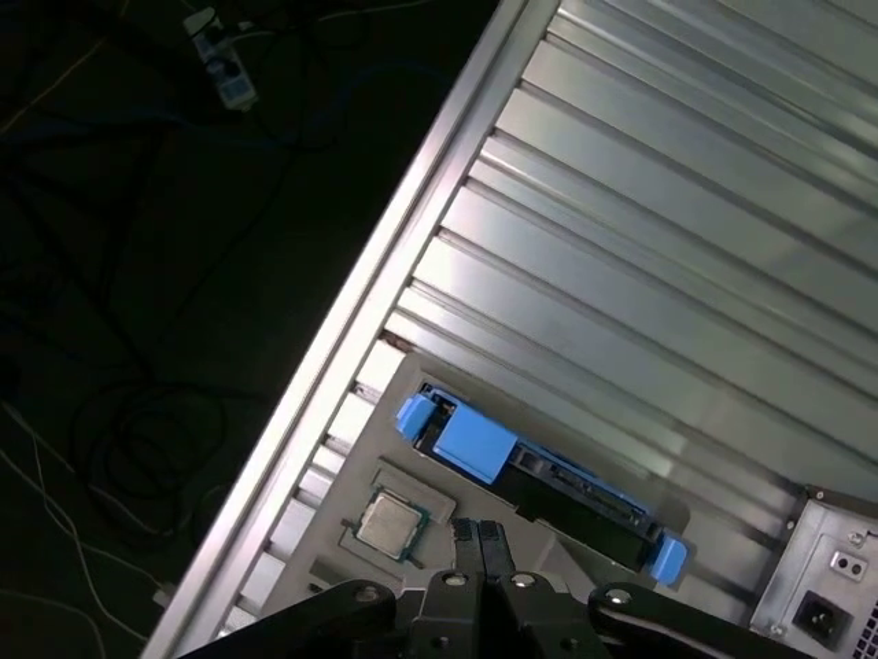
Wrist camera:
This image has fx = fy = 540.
Please check if the processor chip's width goes beyond 0.8 inches. (Y/N)
Y

